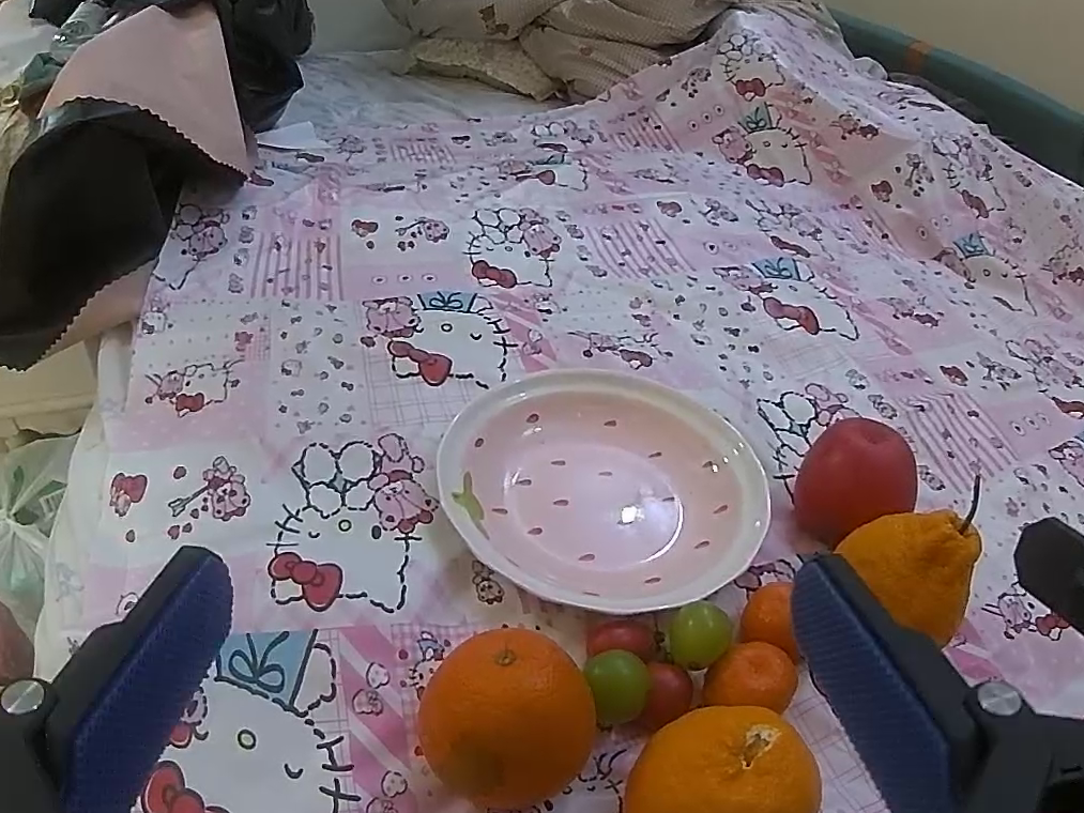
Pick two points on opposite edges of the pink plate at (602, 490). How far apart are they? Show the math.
Real size ≈ 19.8 cm
Edge pixels: (437, 462), (767, 520)
Apparent size = √((767 - 437)² + (520 - 462)²) = 335 px
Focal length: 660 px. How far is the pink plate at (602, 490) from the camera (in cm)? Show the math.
Distance = focal length × real size / apparent size = 660 × 19.8 / 335 = 39.0 cm
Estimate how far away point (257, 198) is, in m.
0.63
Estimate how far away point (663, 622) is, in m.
0.32
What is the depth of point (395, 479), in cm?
39.6
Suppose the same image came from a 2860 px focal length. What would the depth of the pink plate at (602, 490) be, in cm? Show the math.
Distance = focal length × real size / apparent size = 2860 × 19.8 / 335 = 169.0 cm
